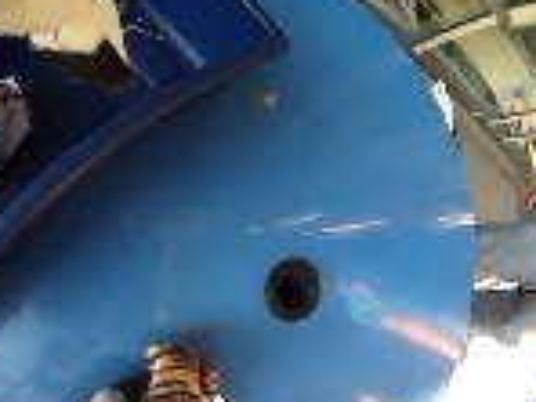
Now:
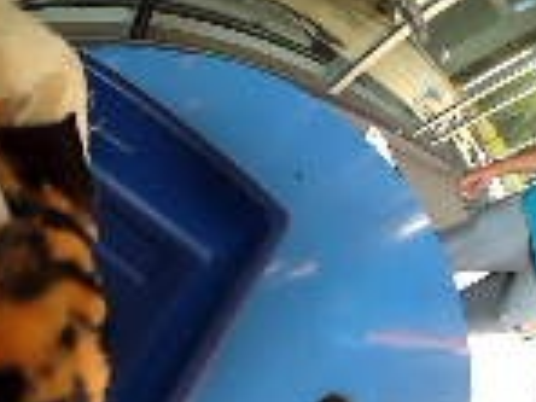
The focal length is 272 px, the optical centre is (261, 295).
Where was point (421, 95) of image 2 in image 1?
[509, 90]
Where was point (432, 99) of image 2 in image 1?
[518, 98]
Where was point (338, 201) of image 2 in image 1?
[368, 99]
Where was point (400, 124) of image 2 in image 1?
[478, 108]
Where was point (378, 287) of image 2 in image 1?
[385, 192]
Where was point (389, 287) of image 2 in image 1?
[398, 199]
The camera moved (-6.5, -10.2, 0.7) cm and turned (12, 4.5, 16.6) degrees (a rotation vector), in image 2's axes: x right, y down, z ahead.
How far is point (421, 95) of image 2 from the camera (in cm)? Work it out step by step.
In image 1: (509, 90)
Lens distortion: too large to triangulate
Depth ≈ 246.0 cm
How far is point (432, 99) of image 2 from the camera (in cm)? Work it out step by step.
In image 1: (518, 98)
Lens distortion: too large to triangulate
Depth ≈ 254.2 cm
